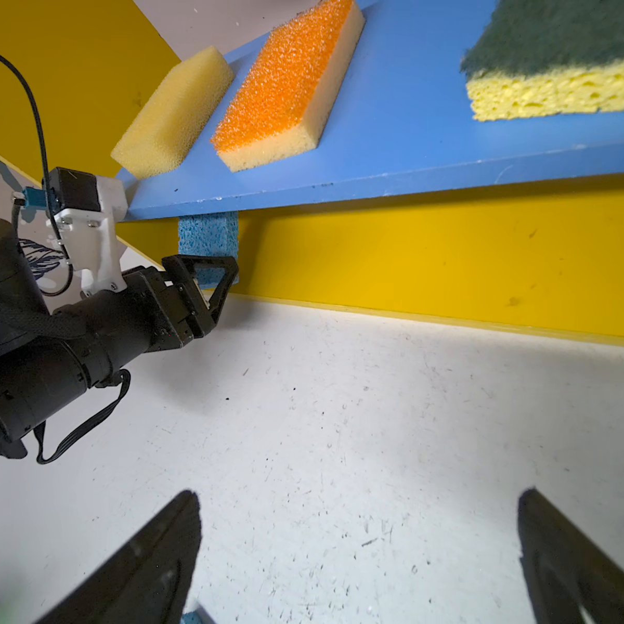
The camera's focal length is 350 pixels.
- How far in front of the end effector tip, along its axis, is the orange-topped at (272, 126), in meters?
- The orange-topped is 0.15 m ahead.
- Would moving the gripper 0.2 m in its pointing direction leave it still before the dark-green-on-yellow sponge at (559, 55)?
- no
- Gripper-frame vertical error to the dark-green-on-yellow sponge, in meters?
- Move 0.10 m up.
- gripper has to go right for the orange-topped?
- no
- Would the gripper have to move left or right to meet the dark-green-on-yellow sponge?
- Right, as far as I can tell.
